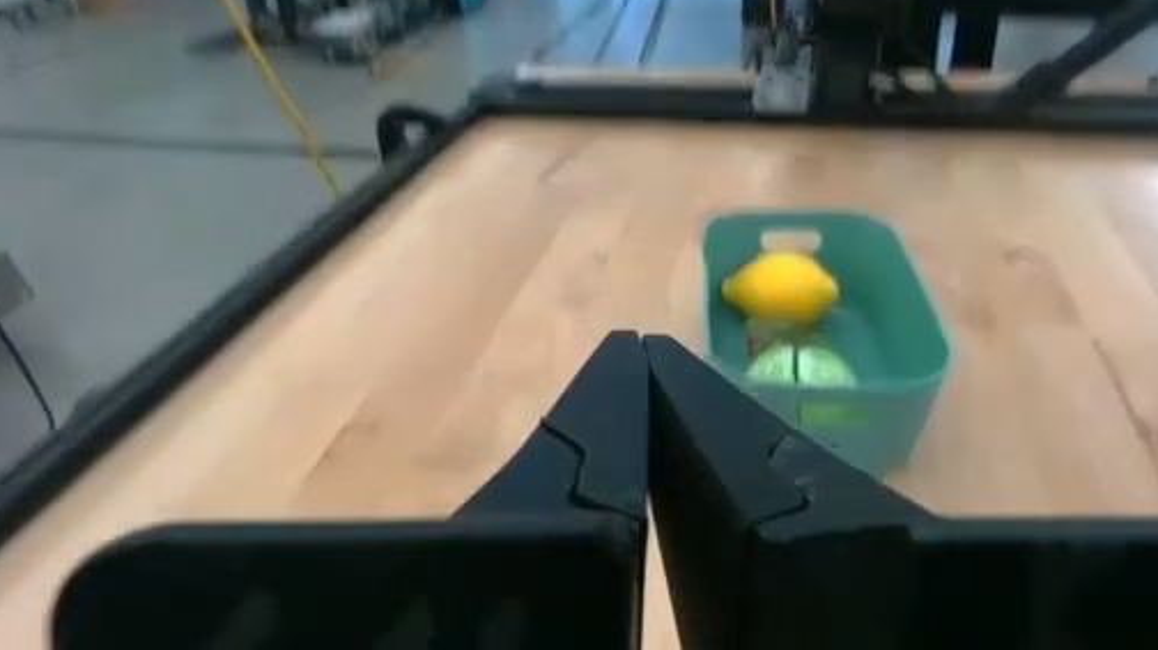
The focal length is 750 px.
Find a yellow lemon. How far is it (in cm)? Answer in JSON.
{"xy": [782, 285], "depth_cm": 40.1}
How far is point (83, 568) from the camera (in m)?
0.036
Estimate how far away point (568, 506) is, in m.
0.061
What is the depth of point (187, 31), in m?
4.873
